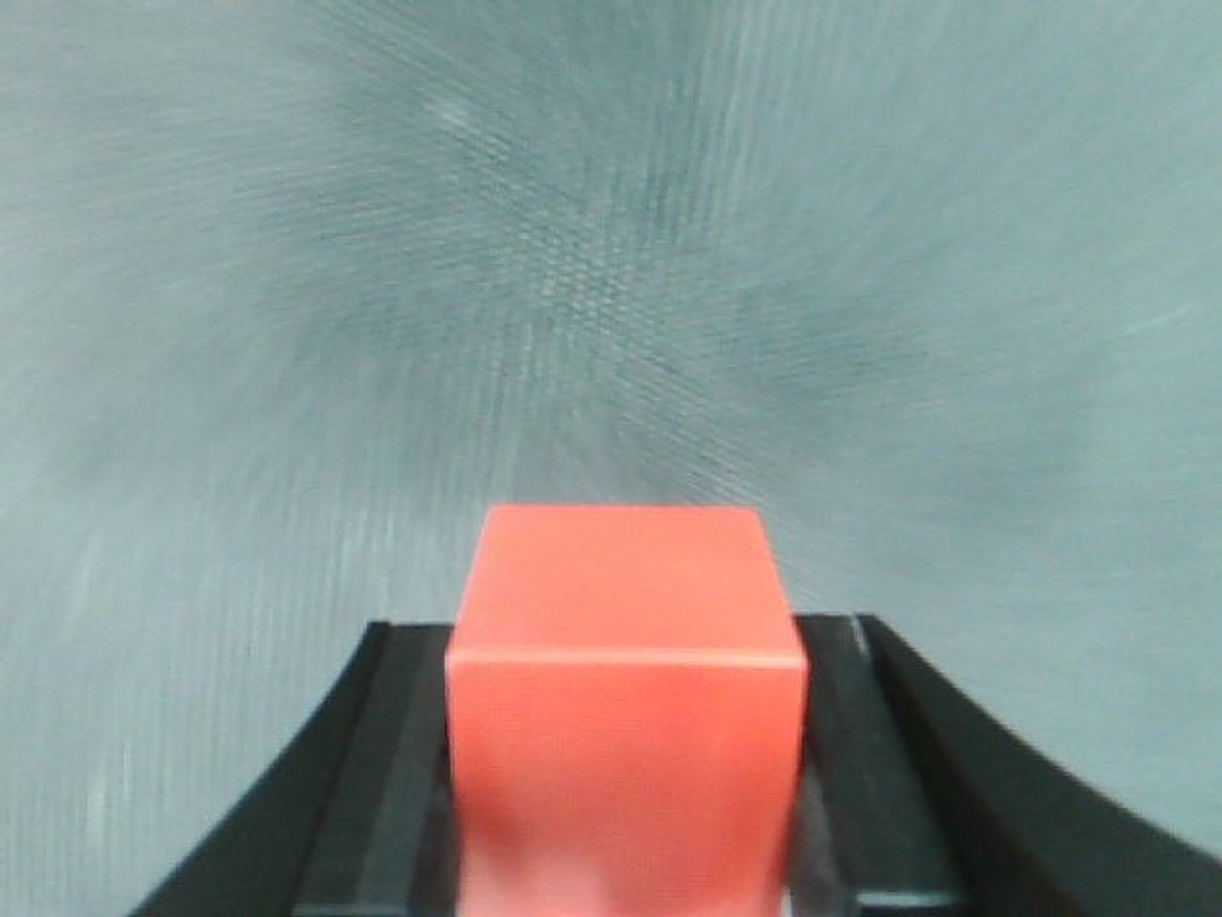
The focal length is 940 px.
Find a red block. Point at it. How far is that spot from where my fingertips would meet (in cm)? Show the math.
Where the fingertips would meet: pixel (611, 661), depth ≈ 12.0 cm
Red block: pixel (625, 660), depth ≈ 8.9 cm
Forward = object depth - fingertip depth = 8.9 - 12.0 = -3.1 cm
Right of the fingertips ≈ 0.1 cm
Down from the fingertips ≈ -0.8 cm
Distance = sqrt(forward^2 + right^2 + down^2) = sqrt((-3.1)^2 + 0.1^2 + (-0.8)^2) = 3.2 cm
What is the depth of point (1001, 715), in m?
0.172
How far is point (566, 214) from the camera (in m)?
0.155
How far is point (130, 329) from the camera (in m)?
0.158
